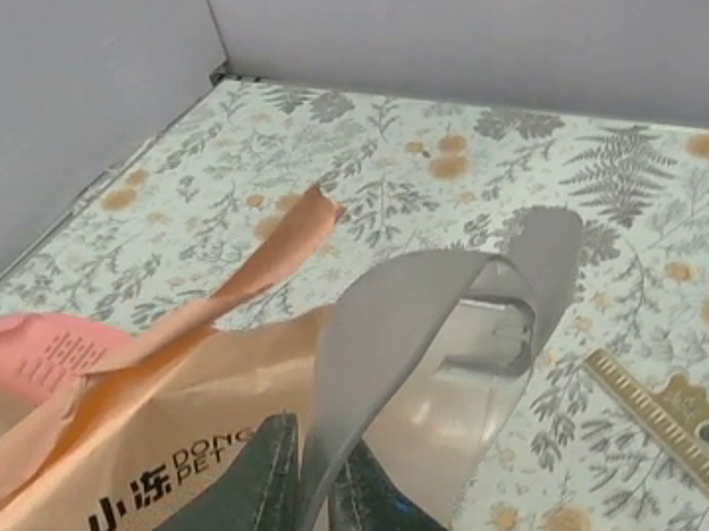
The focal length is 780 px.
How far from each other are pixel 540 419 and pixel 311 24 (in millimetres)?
604

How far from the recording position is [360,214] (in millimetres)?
749

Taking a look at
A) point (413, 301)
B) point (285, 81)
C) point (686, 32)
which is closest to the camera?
point (413, 301)

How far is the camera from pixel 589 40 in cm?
80.7

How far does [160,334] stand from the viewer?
25.4 cm

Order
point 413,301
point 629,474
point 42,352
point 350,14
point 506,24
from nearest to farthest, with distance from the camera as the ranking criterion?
point 413,301, point 629,474, point 42,352, point 506,24, point 350,14

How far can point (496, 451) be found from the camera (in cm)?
52.2

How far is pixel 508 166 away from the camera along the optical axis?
2.515ft

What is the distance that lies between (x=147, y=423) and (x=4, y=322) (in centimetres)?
35.9

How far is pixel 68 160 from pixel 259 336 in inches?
26.67

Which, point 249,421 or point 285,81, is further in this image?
point 285,81

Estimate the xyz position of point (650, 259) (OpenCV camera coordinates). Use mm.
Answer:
(238, -4, 637)

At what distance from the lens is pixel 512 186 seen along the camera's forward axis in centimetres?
74.0

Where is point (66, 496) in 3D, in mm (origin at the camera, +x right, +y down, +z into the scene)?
(-93, 74, 239)

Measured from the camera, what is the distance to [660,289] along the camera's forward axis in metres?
0.610

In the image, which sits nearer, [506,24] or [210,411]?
[210,411]

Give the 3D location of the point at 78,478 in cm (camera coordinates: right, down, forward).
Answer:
(-8.9, 6.9, 24.1)

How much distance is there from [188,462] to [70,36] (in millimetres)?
699

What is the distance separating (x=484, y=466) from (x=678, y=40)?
0.479 m

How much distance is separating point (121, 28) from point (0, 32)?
6.28 inches

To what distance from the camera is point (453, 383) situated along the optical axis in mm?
185

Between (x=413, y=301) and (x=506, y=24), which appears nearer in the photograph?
(x=413, y=301)

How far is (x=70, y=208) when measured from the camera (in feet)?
2.882
